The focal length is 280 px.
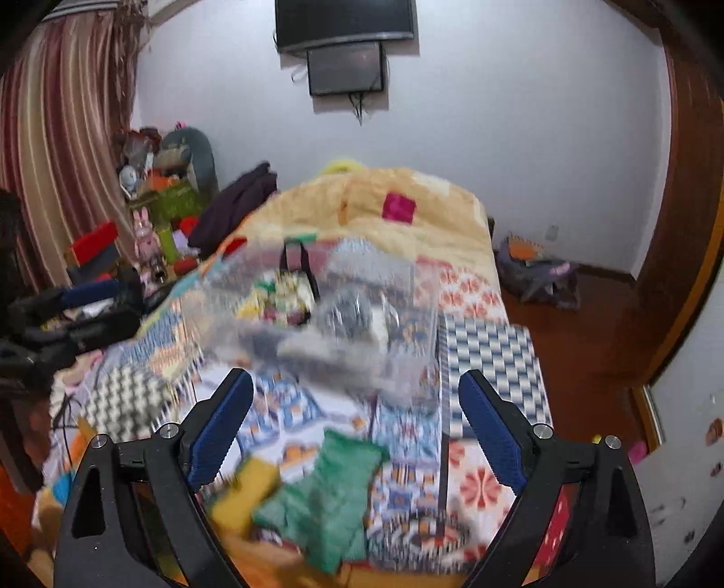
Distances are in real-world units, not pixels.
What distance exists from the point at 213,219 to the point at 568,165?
1.784 m

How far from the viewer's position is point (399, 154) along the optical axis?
4.480 ft

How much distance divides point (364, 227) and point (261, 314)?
0.447m

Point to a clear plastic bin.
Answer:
(407, 362)

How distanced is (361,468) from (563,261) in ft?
4.752

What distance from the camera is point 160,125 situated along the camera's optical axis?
1.429 metres

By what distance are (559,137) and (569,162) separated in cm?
15.5

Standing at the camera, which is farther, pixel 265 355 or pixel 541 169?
pixel 541 169

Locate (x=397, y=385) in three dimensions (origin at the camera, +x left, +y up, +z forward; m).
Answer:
(-0.039, -0.077, 0.242)

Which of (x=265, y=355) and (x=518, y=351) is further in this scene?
(x=518, y=351)

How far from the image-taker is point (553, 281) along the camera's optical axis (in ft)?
3.641

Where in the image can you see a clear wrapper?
[348, 311]

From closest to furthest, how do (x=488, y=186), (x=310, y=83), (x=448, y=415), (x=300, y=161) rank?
(x=448, y=415)
(x=310, y=83)
(x=488, y=186)
(x=300, y=161)

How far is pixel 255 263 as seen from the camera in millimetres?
385

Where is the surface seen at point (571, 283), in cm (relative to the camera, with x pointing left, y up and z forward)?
(-114.6, 8.9, 114.8)

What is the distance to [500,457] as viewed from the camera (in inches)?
2.64

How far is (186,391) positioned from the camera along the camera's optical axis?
0.850ft

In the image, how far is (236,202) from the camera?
86.5 cm

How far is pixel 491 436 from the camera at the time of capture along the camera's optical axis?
76 millimetres
